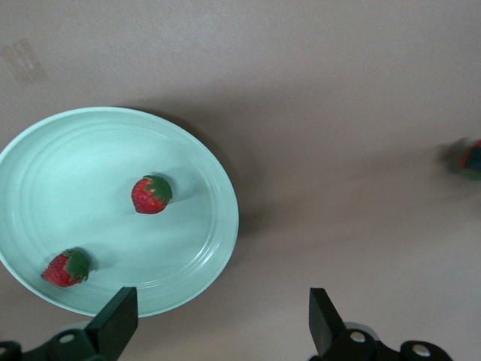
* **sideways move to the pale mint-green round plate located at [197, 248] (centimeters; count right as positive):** -3
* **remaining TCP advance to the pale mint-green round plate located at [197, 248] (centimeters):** 12
